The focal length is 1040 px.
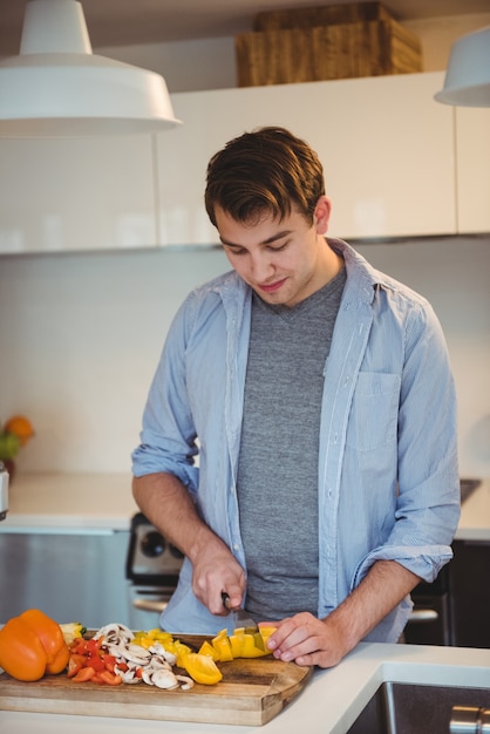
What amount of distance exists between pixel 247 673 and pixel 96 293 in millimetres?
2156

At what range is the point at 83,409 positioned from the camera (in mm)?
3539

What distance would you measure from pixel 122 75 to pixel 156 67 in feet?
6.23

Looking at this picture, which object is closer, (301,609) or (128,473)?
(301,609)

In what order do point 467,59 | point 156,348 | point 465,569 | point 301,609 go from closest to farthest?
point 467,59 → point 301,609 → point 465,569 → point 156,348

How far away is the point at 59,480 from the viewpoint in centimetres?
344

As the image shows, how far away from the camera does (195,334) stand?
2.04m

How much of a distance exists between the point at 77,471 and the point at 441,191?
157 cm

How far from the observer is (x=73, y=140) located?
3.00 m

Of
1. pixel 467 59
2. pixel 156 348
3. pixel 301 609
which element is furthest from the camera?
pixel 156 348

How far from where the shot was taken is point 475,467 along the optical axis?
321 centimetres

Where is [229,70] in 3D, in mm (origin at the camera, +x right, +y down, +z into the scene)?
(-50, -928, 3270)

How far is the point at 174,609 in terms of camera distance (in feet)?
6.53

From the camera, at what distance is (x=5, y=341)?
359cm

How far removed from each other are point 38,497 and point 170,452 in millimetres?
1189

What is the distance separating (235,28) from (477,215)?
3.21ft

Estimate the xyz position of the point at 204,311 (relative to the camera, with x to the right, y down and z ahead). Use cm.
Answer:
(-8, -11, 205)

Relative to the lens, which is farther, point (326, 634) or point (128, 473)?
point (128, 473)

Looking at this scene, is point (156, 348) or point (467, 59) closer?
point (467, 59)

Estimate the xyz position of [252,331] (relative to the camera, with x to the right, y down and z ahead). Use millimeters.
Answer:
(15, -69, 2008)

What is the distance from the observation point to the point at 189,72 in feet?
10.8

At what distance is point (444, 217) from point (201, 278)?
0.93m

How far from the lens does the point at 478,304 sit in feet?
10.5
